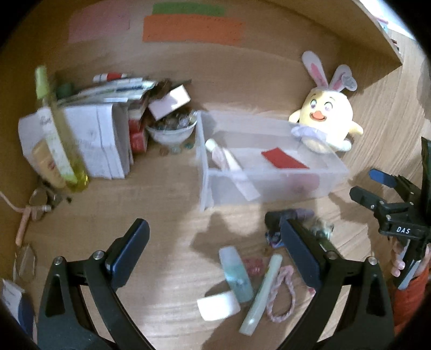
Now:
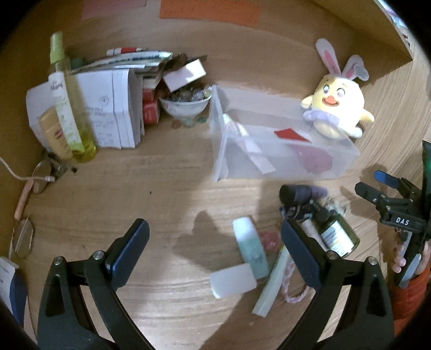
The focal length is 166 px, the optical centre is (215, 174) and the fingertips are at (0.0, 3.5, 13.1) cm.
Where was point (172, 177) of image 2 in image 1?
[161, 207]
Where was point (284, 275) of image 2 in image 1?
[268, 297]
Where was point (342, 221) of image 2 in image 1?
[328, 242]
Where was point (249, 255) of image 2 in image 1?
[235, 281]
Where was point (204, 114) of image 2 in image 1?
[190, 139]
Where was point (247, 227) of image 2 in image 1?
[233, 255]
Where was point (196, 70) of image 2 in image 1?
[180, 97]
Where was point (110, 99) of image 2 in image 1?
[97, 133]
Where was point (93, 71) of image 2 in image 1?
[78, 105]
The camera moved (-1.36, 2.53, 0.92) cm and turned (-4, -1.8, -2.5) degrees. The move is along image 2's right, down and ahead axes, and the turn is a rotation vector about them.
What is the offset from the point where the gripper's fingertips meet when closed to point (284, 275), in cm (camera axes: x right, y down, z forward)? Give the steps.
In image 1: (268, 297)
Lens distortion: too large to triangulate
Depth ≈ 13.4 cm
Right of the camera ≈ 7.0 cm
Down from the camera ≈ 10.2 cm
Offset = (right, down, depth) − fingertips = (7.0, 10.2, 13.4) − (0.0, 3.5, 13.1) = (7.0, 6.7, 0.3) cm
If I closed now, would that point be between the fingertips? no
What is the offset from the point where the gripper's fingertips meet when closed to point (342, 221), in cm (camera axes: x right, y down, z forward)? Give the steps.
In image 1: (328, 242)
Lens distortion: too large to triangulate
Depth ≈ 15.5 cm
Right of the camera ≈ 15.9 cm
Down from the camera ≈ 5.9 cm
Offset = (right, down, depth) − fingertips = (15.9, 5.9, 15.5) − (0.0, 3.5, 13.1) = (15.9, 2.4, 2.4) cm
If I closed now, would that point be between the fingertips? no
